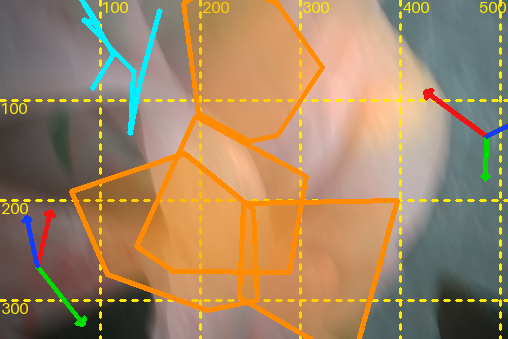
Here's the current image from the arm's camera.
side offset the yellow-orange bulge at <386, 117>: Right by 4.6 centimeters.
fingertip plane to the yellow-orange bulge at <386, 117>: 12.1 centimeters.
